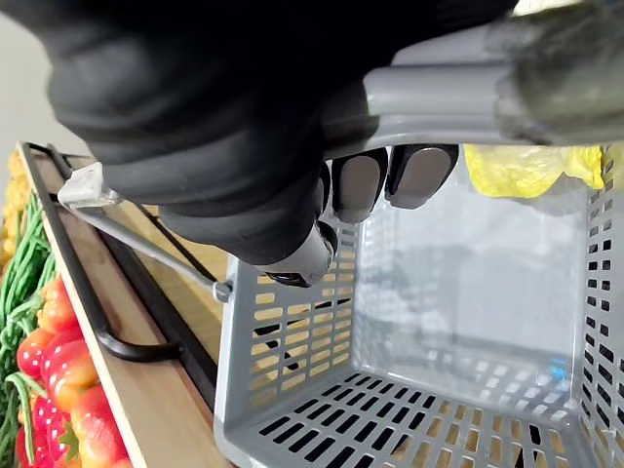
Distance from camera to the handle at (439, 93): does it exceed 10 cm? no
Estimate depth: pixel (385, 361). 33.8 cm
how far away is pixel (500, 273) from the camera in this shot 28.3 cm
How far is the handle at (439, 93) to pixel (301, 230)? 4.7 cm
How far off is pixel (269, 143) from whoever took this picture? 5.9 cm
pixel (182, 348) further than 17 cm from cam yes
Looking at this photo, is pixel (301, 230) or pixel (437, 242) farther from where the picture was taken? pixel (437, 242)
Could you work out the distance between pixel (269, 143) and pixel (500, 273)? 30.2 cm
